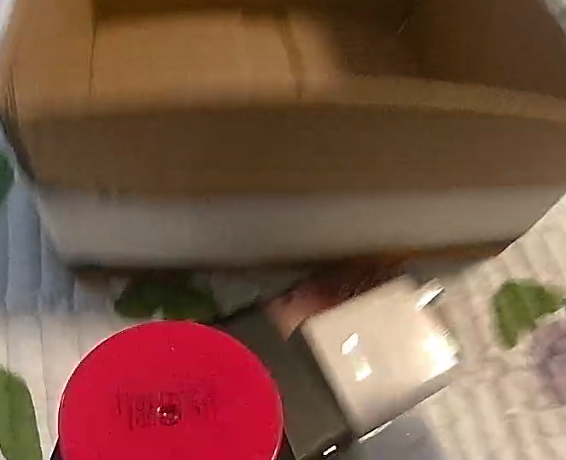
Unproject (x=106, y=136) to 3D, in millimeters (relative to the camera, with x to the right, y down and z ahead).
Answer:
(-50, -28, 144)

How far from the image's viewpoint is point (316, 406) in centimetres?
17.8

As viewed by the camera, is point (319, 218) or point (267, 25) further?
point (267, 25)

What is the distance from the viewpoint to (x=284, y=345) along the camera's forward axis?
188mm

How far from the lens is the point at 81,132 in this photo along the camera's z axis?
0.14 metres

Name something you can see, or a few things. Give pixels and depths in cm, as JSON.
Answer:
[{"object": "red cap", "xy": [171, 423], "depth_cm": 6.9}, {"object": "white charger block", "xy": [380, 359], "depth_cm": 19.6}]

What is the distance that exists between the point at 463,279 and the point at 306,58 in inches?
6.17

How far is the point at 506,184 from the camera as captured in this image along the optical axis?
208mm

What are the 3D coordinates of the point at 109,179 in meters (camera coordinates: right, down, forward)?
(-0.055, -0.017, 0.161)

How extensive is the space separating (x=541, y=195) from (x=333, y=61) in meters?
0.15

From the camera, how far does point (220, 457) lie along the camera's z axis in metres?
0.07

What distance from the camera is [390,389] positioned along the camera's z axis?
7.49 inches

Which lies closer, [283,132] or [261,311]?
[283,132]

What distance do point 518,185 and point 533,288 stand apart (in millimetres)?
74

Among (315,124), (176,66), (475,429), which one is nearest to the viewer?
(315,124)

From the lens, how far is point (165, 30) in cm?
30.2

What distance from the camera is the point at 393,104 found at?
15.5 cm

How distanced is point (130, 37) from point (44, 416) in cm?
22.5
